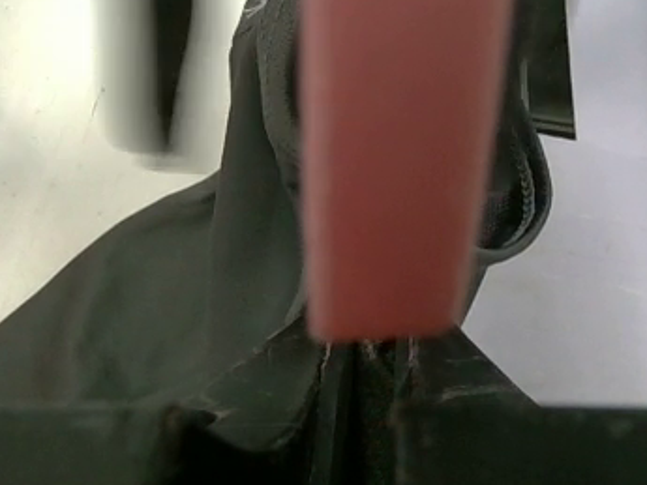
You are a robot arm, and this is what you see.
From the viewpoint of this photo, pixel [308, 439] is seventy-nine millimetres away.
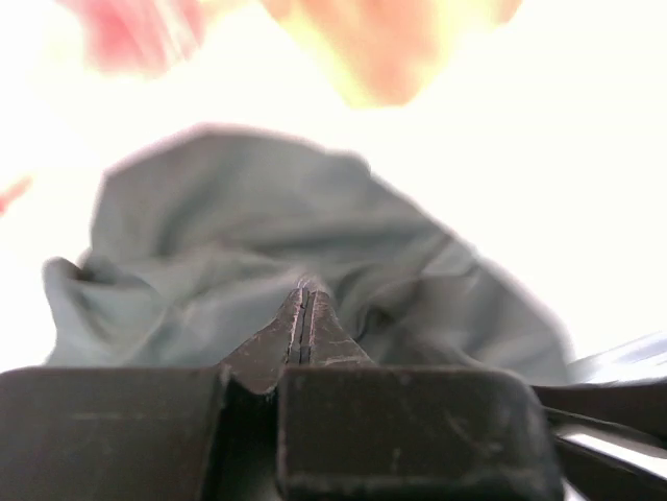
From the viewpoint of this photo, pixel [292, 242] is three hundred thirteen millimetres away.
